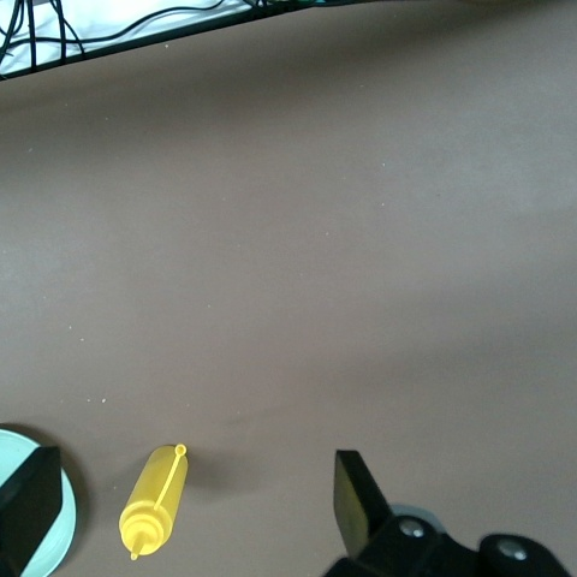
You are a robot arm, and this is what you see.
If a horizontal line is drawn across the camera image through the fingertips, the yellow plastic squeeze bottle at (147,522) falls below it.
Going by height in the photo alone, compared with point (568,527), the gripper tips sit higher.
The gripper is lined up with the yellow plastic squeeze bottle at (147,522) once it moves 63 millimetres left and 170 millimetres down.
